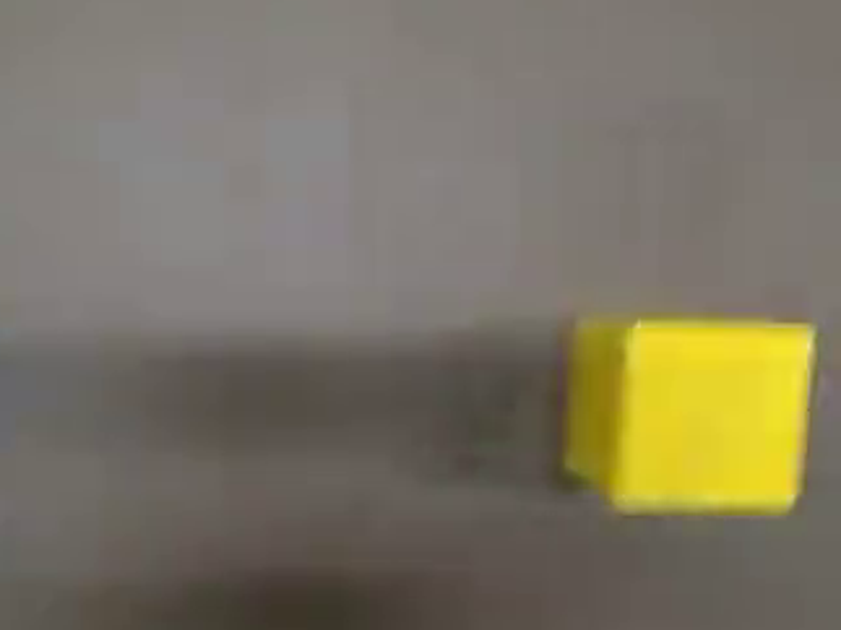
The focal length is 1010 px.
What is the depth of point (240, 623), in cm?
31.7
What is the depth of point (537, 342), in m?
0.31
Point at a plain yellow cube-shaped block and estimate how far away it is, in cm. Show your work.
Pixel: (686, 410)
Endpoints: (568, 416), (808, 416)
Span in pixels = 808 - 568 = 240 px
Physical span: about 6.5 cm
Depth = focal length * physical span / span in pixels = 1010 * 6.5 / 240 = 27.4 cm
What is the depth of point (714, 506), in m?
0.27
